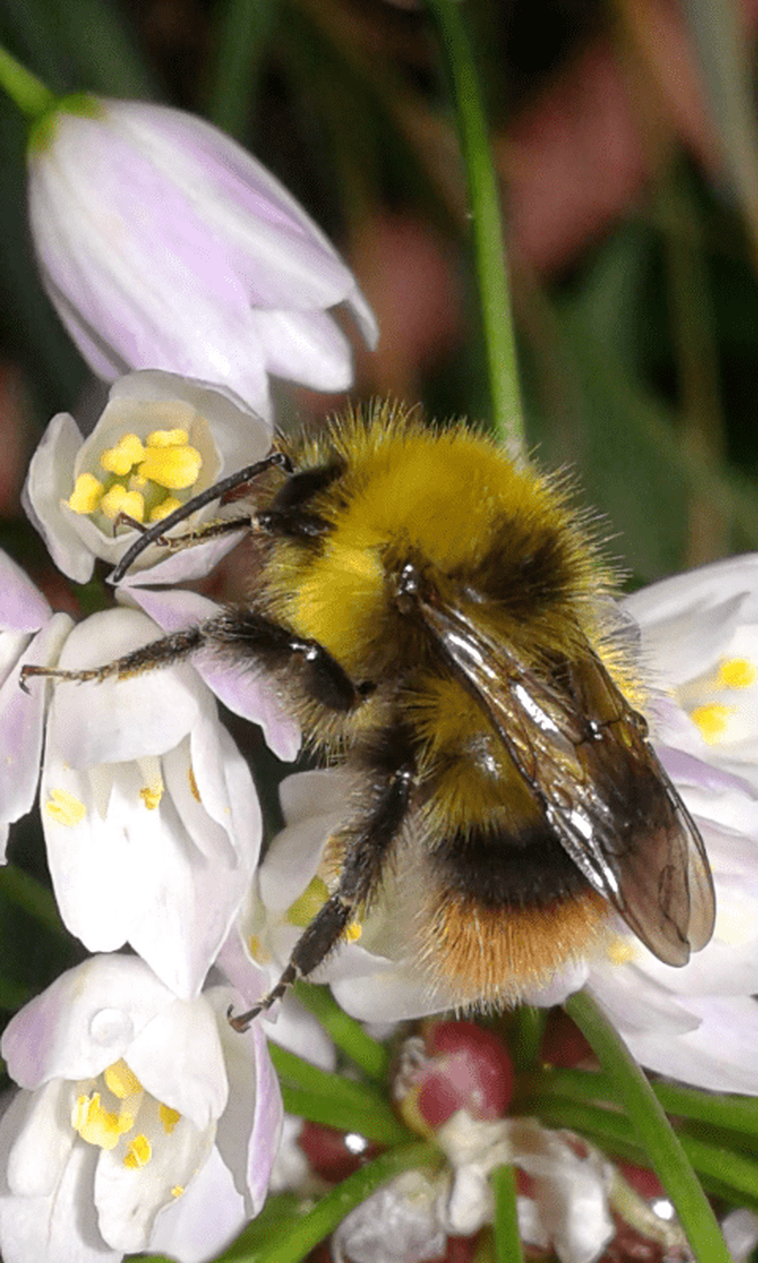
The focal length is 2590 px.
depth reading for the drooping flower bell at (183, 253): 60 millimeters
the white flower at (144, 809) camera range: 57 millimeters
